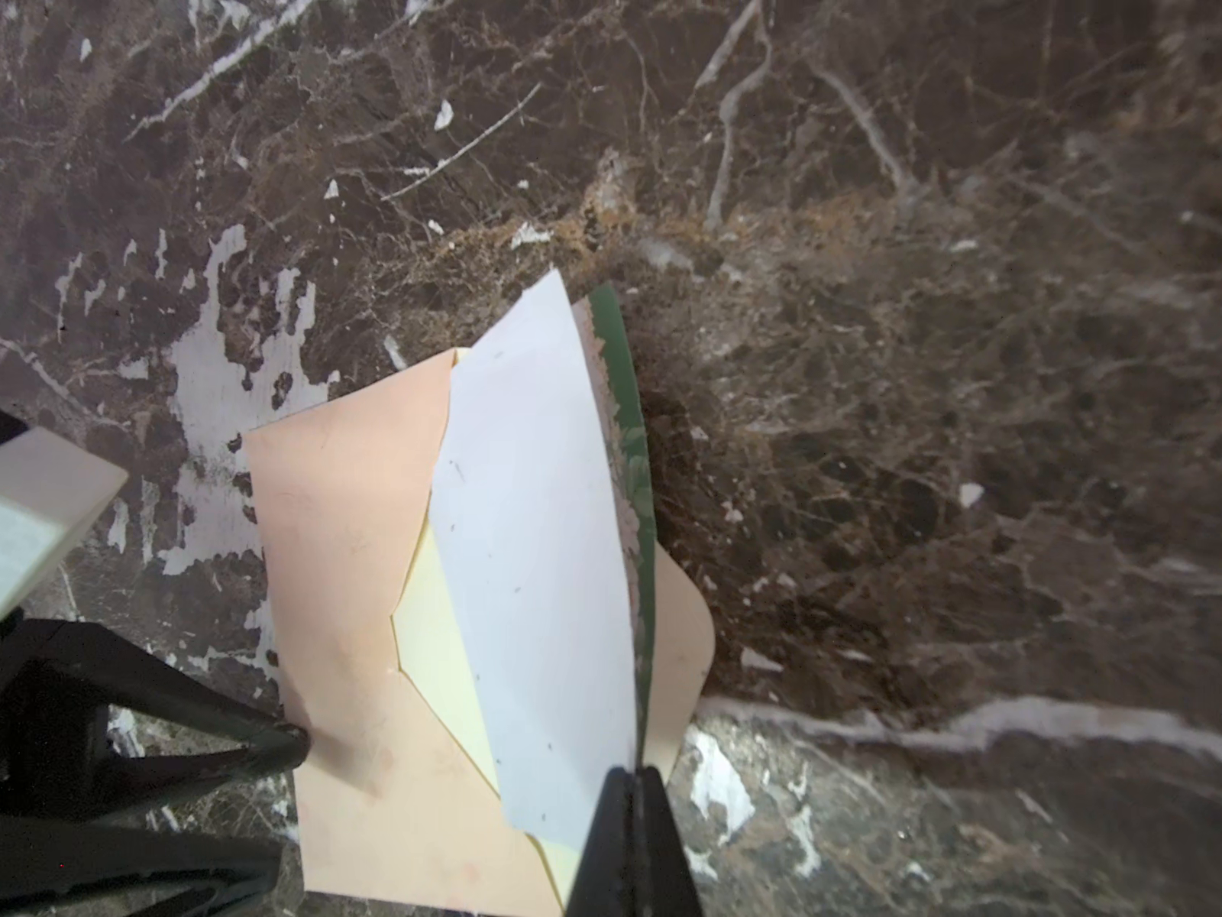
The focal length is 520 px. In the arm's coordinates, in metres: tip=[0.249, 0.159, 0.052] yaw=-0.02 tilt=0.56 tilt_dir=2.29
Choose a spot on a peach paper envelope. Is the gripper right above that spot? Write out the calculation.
Peach paper envelope: at (344, 555)
Going straight down, the gripper lands at: (652, 712)
Error right in the image ≈ -0.124 m
Error up in the image ≈ 0.015 m
Image right, in the arm's axes = (cos(yaw), sin(yaw)) = (cos(-0.02), sin(-0.02)) = (1.000, -0.020)
Image up, in the arm's axes = (-sin(yaw), cos(yaw)) = (0.020, 1.000)
Move = error right × image right + error up × image up = -0.124 × (1.000, -0.020) + 0.015 × (0.020, 1.000) = (-0.124, 0.017) m
New position = tip + move = (0.249, 0.159) + (-0.124, 0.017) = (0.125, 0.176) m
Length of the move = √((-0.124)² + 0.017²) = 0.125 m
Lined up (within 0.02 m)? 0.125 ≥ 0.02, so no
